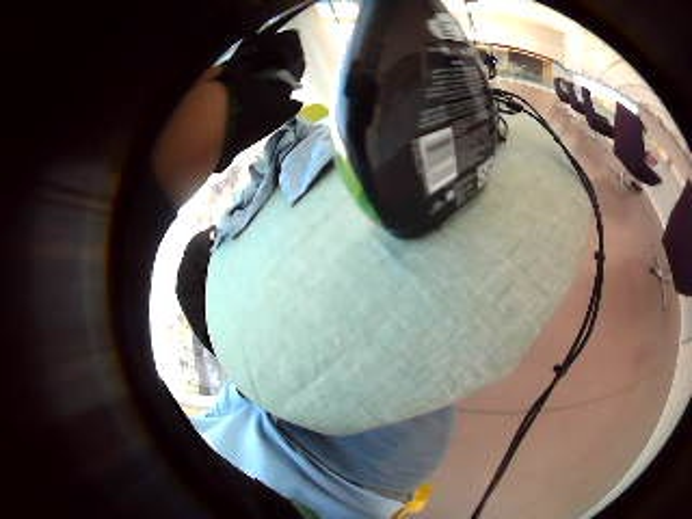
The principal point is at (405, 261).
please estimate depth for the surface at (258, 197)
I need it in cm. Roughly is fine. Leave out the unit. 22
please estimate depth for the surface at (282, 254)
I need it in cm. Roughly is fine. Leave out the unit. 16
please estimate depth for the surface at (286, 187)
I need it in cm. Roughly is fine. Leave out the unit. 21
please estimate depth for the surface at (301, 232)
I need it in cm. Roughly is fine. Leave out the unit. 16
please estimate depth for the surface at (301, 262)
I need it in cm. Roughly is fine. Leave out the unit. 15
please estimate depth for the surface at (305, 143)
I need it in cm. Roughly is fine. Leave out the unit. 22
